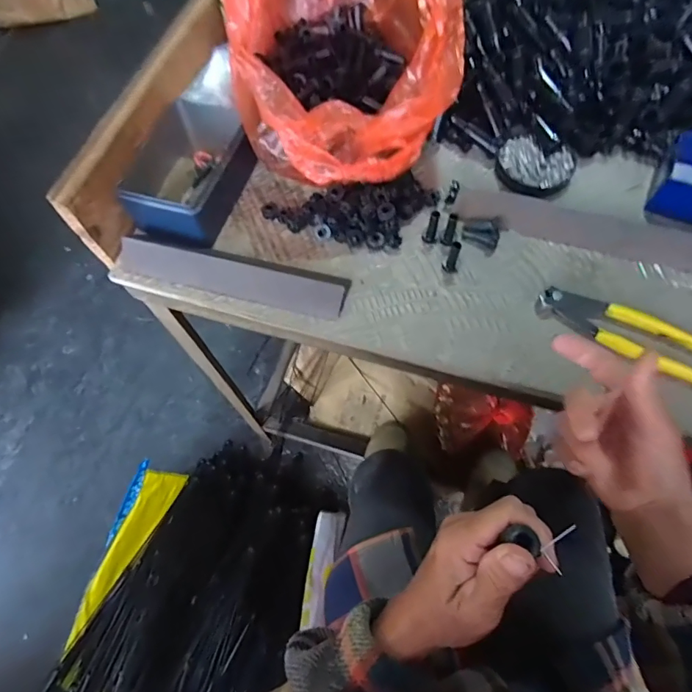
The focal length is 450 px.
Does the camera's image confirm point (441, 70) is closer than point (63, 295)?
Yes

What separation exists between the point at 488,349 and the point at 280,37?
0.448 meters

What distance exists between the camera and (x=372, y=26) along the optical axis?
0.579 metres

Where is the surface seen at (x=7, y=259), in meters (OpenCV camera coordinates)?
(-1.595, -0.406, 2.113)

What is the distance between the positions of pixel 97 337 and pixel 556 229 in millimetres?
1406

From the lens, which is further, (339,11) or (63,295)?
(63,295)

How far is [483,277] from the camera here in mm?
476

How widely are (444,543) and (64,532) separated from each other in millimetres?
1306

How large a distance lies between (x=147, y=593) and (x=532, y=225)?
1099 millimetres

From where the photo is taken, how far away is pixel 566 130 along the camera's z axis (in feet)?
1.761

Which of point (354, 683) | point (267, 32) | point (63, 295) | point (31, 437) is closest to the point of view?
point (354, 683)

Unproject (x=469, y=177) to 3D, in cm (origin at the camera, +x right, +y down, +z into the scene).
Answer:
(14.8, -20.1, 54.9)

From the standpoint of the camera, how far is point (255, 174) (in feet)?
1.803

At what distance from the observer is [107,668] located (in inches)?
37.93

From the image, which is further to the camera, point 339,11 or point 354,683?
point 339,11

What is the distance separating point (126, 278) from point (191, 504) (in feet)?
2.403

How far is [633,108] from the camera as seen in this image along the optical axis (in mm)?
530

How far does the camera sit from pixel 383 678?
0.912 feet

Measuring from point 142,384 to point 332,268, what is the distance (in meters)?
1.091

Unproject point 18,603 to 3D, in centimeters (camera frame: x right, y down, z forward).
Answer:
(-83.6, 65.8, 112.4)

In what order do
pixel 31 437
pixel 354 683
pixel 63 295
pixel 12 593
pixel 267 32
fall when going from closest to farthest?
pixel 354 683, pixel 267 32, pixel 12 593, pixel 31 437, pixel 63 295

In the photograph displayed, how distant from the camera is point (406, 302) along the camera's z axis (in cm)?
46.6

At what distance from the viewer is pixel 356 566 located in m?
0.536
